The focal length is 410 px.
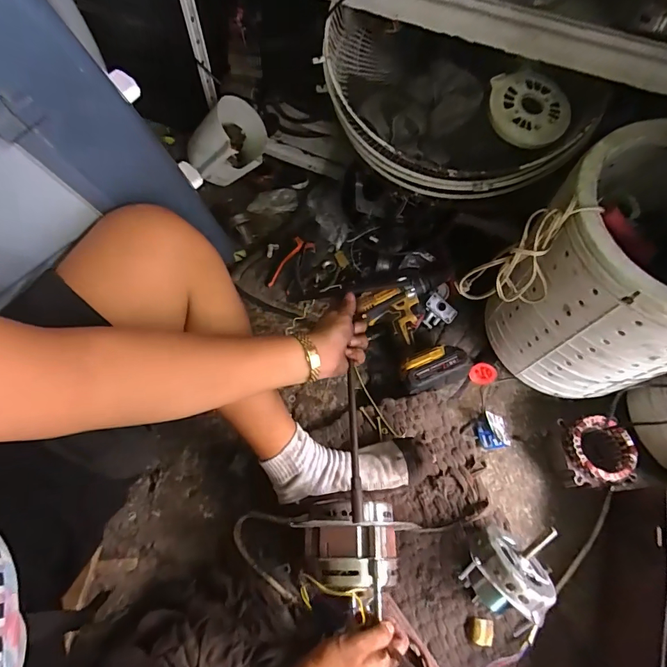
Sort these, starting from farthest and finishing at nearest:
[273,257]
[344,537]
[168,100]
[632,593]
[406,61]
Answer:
1. [168,100]
2. [273,257]
3. [406,61]
4. [632,593]
5. [344,537]

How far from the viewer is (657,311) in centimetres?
41.7

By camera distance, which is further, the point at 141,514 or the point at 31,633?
the point at 141,514

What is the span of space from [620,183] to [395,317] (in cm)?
38.6

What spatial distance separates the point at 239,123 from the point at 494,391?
0.766 meters

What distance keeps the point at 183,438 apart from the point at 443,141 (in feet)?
2.050

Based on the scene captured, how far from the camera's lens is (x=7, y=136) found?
0.335m

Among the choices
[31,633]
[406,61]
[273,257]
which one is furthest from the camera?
[273,257]

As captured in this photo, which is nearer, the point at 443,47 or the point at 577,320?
the point at 577,320

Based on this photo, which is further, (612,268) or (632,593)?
(632,593)

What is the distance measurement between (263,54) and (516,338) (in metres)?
0.728

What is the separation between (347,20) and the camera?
24.11 inches

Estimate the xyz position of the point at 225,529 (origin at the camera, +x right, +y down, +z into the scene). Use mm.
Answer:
(-172, 312, 652)

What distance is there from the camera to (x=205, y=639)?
1.840 feet

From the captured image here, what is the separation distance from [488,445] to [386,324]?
270 millimetres

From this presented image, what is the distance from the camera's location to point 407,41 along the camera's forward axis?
24.60 inches

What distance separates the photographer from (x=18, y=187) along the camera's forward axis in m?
0.373

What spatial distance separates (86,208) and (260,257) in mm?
429

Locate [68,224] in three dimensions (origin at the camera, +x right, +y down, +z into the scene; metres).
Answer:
(-0.278, -0.114, 0.428)

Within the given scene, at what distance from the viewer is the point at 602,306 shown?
1.525 feet

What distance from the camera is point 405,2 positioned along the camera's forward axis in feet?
1.868

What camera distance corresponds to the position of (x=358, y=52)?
25.96 inches

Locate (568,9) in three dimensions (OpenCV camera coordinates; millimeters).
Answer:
(301, -414, 523)
